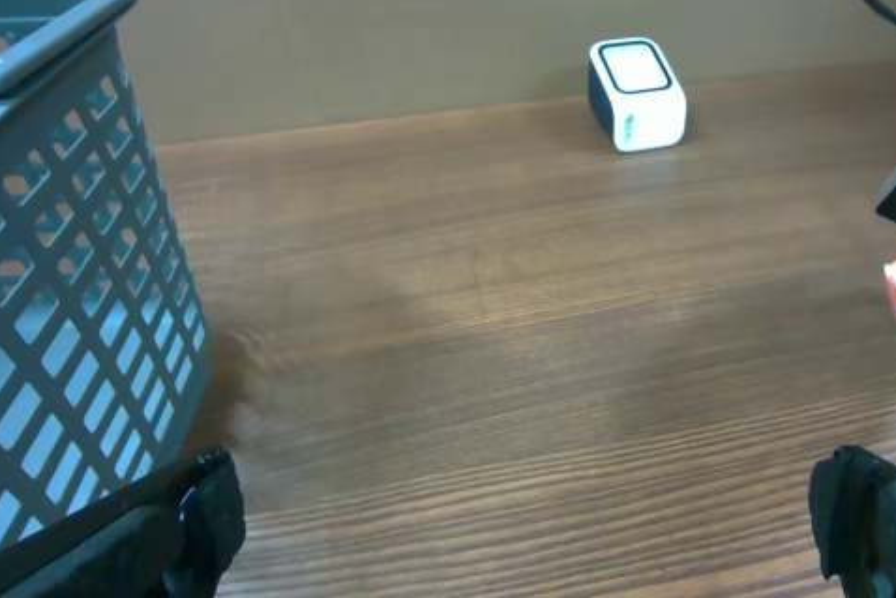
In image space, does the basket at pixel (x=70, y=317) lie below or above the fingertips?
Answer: above
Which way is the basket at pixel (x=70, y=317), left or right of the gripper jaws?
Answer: left
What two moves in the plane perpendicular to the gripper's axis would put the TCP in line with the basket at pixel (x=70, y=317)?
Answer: left by 214 millimetres, then down by 72 millimetres
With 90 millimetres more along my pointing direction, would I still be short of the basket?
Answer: yes
